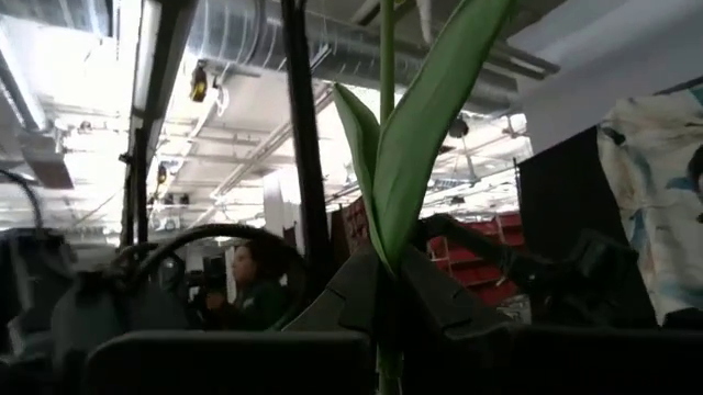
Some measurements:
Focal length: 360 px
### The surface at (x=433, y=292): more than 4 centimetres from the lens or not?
yes

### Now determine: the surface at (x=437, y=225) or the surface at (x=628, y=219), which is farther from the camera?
the surface at (x=628, y=219)

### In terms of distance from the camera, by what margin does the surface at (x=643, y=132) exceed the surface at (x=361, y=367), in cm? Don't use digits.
one hundred fifty-nine centimetres

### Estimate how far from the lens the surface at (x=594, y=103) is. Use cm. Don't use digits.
two hundred eighty-three centimetres

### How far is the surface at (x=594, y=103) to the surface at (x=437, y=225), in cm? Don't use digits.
two hundred ninety-one centimetres

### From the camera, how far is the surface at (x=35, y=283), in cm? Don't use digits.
thirty centimetres

